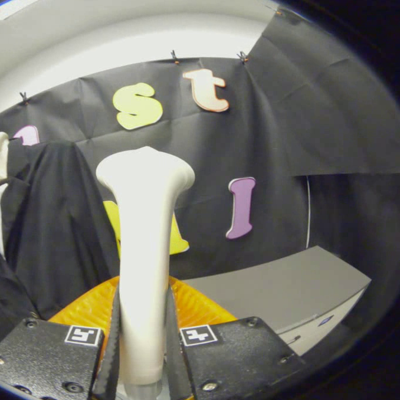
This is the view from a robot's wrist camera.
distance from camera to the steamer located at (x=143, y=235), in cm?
about 12.0 cm
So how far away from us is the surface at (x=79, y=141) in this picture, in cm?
about 64.4 cm
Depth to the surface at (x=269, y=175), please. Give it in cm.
about 79.0 cm
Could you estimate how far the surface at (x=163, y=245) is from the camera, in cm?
about 12.4 cm
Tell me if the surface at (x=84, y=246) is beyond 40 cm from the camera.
no
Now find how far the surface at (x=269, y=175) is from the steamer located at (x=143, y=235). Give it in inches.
about 30.3 in
